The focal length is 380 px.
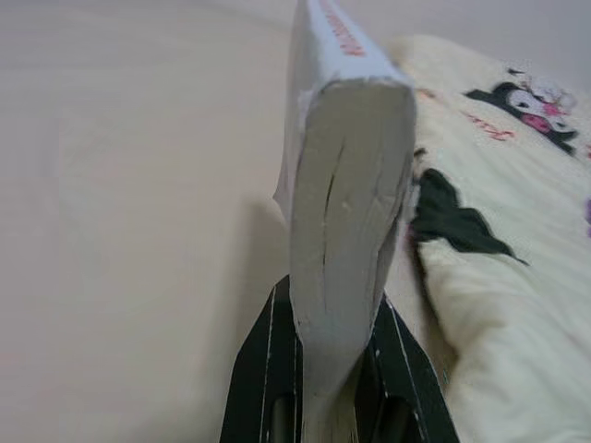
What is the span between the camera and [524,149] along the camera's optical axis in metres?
0.557

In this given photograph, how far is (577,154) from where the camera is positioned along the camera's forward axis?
24.07 inches

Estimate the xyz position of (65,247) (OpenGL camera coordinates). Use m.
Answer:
(-0.189, -0.022, -0.303)

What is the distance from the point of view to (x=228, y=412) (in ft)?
0.202

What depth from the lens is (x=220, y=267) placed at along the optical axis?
32.9cm

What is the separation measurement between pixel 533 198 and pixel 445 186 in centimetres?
11.6

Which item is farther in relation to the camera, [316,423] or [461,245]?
[461,245]

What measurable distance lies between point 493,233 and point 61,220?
408 millimetres

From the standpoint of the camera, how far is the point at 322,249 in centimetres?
6.3

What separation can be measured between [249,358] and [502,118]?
710 millimetres

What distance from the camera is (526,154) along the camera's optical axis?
1.785 feet

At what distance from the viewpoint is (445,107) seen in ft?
1.972

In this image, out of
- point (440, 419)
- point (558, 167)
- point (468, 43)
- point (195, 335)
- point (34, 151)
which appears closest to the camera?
point (440, 419)

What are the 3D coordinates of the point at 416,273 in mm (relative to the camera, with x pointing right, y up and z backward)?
(113, -51, -362)

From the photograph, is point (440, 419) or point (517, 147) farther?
point (517, 147)

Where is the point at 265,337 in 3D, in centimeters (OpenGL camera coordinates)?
(-0.6, -2.2, -7.2)

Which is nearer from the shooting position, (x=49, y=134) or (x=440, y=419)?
(x=440, y=419)

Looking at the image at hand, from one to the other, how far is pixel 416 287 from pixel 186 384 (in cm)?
21.4

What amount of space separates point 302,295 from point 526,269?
35.3 centimetres

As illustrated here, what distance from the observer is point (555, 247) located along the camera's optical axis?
0.382m

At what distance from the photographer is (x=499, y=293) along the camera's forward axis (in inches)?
11.53

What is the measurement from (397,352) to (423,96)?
0.641 m

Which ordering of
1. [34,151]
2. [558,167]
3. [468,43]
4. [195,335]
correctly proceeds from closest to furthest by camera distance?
[195,335]
[34,151]
[558,167]
[468,43]
